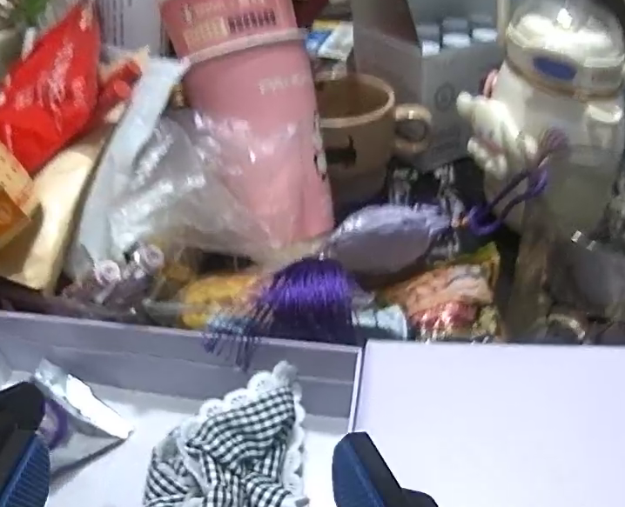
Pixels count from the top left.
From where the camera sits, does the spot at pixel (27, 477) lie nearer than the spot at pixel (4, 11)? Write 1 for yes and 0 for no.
1
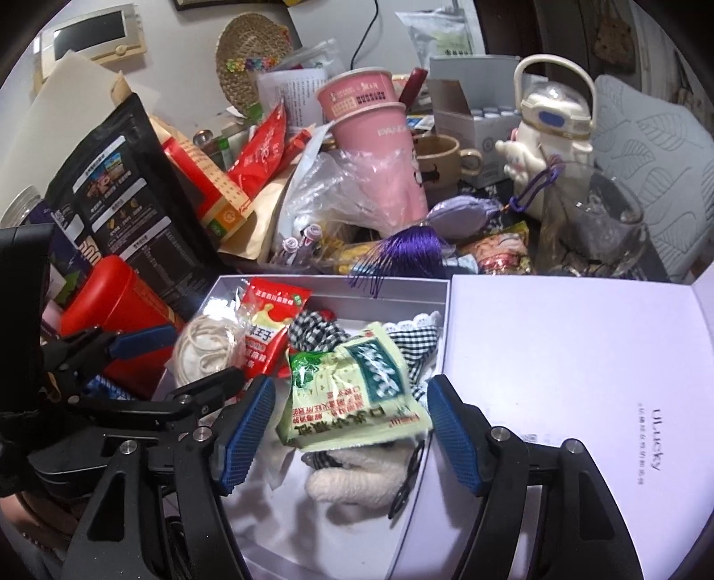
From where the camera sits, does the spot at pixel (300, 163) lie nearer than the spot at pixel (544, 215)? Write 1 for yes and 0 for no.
0
